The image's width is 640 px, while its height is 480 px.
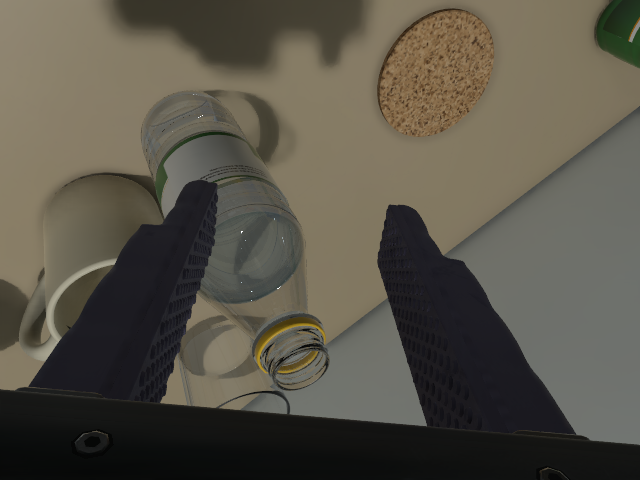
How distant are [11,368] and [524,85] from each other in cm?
47.7

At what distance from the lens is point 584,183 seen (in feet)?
1.790

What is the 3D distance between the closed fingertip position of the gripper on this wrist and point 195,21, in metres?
0.196

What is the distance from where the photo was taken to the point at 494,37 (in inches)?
17.20

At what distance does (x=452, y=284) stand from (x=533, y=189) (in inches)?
18.23

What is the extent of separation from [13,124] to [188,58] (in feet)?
0.363

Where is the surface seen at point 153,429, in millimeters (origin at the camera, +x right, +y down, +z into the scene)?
(-21, 24, 72)

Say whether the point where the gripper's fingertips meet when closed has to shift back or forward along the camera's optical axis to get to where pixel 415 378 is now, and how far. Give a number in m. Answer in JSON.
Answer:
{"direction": "back", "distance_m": 0.064}

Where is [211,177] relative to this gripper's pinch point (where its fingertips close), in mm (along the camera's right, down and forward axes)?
(-47, -26, 78)

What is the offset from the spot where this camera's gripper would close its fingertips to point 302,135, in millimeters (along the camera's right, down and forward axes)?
(-6, -72, 214)

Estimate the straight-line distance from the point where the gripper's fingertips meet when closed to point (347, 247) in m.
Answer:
0.308

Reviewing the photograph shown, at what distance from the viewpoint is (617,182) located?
529 mm

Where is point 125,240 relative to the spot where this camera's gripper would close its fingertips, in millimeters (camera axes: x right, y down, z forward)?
(-103, 6, 115)

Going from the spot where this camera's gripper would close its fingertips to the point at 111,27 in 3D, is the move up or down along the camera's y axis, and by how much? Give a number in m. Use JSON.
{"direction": "up", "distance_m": 0.116}

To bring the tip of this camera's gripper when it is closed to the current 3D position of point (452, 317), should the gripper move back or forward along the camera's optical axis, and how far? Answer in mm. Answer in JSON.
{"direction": "back", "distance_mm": 74}

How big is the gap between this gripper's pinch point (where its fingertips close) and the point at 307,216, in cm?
26.5

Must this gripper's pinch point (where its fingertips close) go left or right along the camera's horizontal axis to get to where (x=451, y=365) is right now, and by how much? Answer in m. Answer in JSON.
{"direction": "right", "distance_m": 0.035}

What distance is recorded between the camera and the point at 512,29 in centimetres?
43.9

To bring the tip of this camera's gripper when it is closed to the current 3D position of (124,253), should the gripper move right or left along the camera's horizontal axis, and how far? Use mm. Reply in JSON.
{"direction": "left", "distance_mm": 41}

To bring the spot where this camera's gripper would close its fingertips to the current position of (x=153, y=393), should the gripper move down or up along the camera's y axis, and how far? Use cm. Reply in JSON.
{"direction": "down", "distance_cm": 3.6}
